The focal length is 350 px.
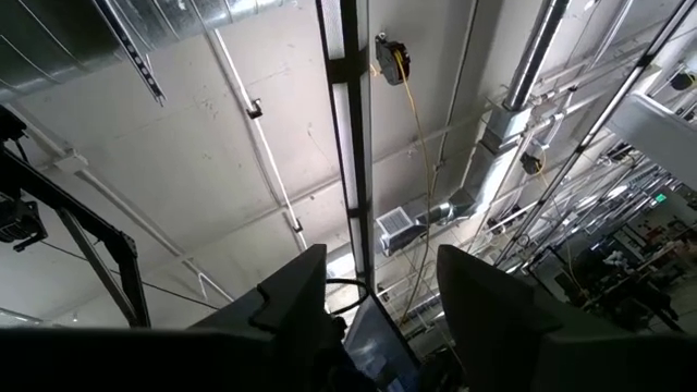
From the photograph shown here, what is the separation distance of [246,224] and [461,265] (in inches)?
117.91

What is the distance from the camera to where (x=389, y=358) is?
1189 millimetres

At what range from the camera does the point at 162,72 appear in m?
1.82

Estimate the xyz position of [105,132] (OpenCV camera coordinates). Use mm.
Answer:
(-1311, -358, 1894)

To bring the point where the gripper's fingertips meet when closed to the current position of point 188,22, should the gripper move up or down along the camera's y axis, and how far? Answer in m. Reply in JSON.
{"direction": "up", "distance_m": 0.688}

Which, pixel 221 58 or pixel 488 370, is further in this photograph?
pixel 221 58

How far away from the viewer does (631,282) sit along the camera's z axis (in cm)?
485.1

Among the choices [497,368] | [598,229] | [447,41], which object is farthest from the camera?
[598,229]

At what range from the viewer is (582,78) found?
3.51m

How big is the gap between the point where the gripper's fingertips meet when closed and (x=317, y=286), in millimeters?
28

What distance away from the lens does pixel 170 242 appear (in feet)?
8.89

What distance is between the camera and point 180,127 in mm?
2082

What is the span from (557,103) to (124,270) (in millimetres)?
4133

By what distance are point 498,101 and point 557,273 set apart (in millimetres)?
3683

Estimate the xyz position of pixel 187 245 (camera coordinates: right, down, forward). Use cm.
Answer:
(-129.1, 37.5, 283.9)

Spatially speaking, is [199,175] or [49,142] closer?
[49,142]

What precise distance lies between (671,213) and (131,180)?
22.740ft

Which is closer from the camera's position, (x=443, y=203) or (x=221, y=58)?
(x=221, y=58)

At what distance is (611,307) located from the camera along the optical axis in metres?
4.79

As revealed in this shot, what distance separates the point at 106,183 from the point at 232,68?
3.419 ft

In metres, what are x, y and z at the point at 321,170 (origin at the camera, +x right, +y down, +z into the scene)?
(-0.222, -0.235, 2.939)

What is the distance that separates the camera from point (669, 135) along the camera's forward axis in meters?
3.54

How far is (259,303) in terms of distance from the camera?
2.69 inches

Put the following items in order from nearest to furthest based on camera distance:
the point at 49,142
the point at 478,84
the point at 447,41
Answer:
1. the point at 49,142
2. the point at 447,41
3. the point at 478,84

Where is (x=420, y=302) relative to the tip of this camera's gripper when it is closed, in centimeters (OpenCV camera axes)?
(113.9, 162.5, 553.3)

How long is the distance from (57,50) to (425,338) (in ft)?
18.27

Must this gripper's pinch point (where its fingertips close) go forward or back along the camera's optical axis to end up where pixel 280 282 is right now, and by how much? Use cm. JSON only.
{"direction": "back", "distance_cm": 3.2}
